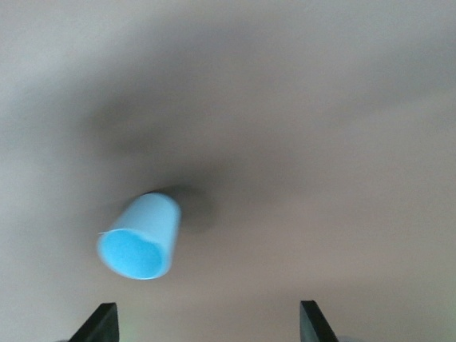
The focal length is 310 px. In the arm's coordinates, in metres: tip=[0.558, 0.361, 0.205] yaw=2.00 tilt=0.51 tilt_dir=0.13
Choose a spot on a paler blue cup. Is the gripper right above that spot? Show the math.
Paler blue cup: pixel (136, 248)
Where the gripper would land: (250, 138)
Offset right in the picture ≈ -0.121 m
Offset up in the picture ≈ -0.111 m
Picture right, in the arm's axes = (cos(yaw), sin(yaw)) = (cos(2.00), sin(2.00)) = (-0.416, 0.909)
Picture up, in the arm's axes = (-sin(yaw), cos(yaw)) = (-0.909, -0.416)
Move = offset right · picture right + offset up · picture up = -0.121 · (-0.416, 0.909) + (-0.111) · (-0.909, -0.416) = (0.151, -0.064) m
Target = tip + move = (0.558, 0.361) + (0.151, -0.064) = (0.709, 0.297) m
Length of the move = √(0.151² + (-0.064)²) = 0.164 m
Lined up (within 0.02 m)? 0.164 ≥ 0.02, so no
